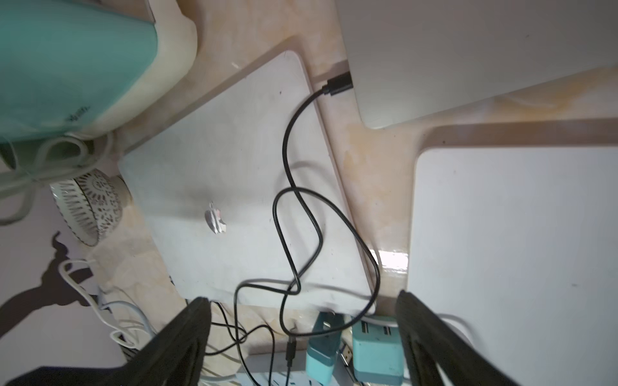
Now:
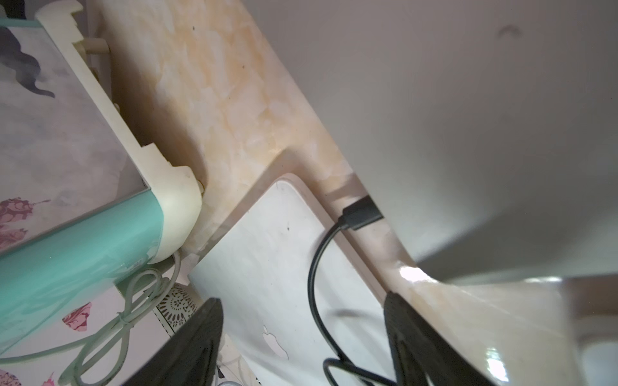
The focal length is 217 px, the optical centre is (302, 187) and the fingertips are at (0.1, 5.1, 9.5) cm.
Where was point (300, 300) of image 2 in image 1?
[265, 161]
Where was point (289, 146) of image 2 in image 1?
[298, 33]
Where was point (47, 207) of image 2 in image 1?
out of view
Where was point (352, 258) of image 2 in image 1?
[319, 121]
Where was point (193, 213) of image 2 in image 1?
[178, 74]
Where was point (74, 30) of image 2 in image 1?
out of view
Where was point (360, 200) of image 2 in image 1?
[342, 74]
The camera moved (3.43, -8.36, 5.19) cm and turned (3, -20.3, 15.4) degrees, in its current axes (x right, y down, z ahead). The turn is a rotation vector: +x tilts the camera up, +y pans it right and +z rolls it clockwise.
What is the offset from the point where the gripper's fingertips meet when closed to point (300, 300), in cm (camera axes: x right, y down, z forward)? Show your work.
Match in image 1: (265, 161)
Lens distortion: small, but non-square pixels can throw off triangulation
Estimated depth ≈ 15.0 cm
Right of the camera ≈ -0.1 cm
Down from the camera ≈ 7.3 cm
Offset = (right, down, depth) − fingertips = (-0.1, 7.3, 15.0) − (0.1, 5.1, 9.5) = (-0.2, 2.2, 5.5) cm
Between the fingers? no
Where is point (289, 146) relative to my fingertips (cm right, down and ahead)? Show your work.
Match in image 1: (298, 33)
Lens distortion: small, but non-square pixels can throw off triangulation
Estimated depth ≈ 11.2 cm
Right of the camera = (x − centre x) × depth / focal length = (289 − 302) × 11.2 / 217 = -0.7 cm
Down from the camera = (y − centre y) × depth / focal length = (146 − 187) × 11.2 / 217 = -2.1 cm
Offset = (right, down, depth) − fingertips = (-0.7, -2.1, 11.2) − (0.1, 5.1, 9.5) = (-0.8, -7.2, 1.7) cm
Between the fingers? no
